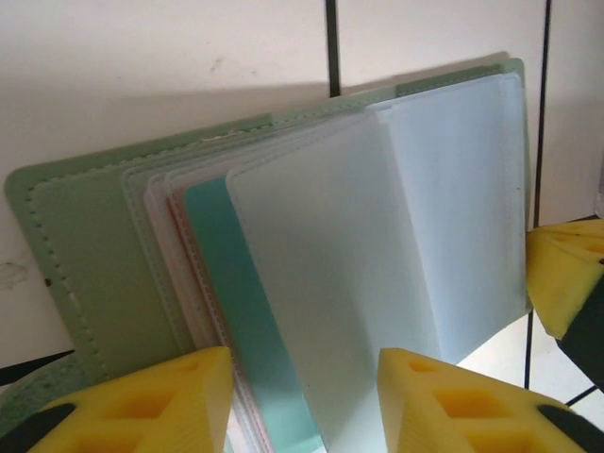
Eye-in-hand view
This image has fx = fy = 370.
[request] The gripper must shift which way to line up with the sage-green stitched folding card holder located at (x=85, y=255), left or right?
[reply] left
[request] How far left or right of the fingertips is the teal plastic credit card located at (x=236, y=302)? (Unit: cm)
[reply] left 1.8
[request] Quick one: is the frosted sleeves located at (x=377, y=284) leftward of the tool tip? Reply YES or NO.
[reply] NO.
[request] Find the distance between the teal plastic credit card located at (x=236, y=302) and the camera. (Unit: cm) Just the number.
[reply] 9.4
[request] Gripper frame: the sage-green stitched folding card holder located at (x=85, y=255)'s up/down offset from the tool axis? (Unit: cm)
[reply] up 3.1
